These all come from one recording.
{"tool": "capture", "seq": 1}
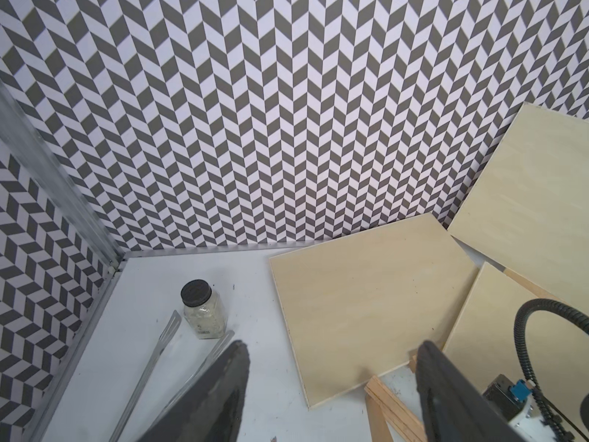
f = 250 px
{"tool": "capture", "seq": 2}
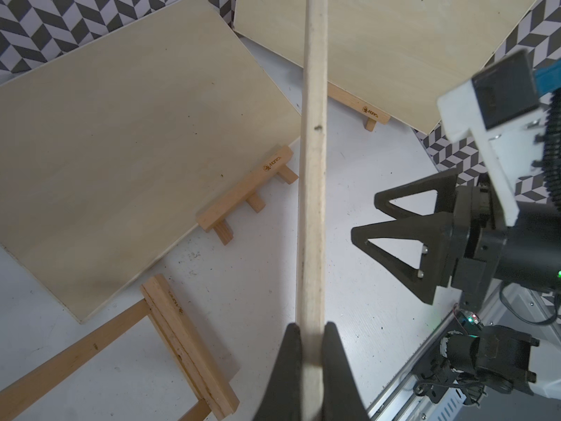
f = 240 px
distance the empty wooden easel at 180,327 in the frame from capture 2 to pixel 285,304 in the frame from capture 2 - 17.1 cm
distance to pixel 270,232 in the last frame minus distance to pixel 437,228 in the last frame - 28.2 cm
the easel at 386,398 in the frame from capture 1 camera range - 35.9 cm
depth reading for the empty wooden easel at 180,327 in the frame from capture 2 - 30.4 cm
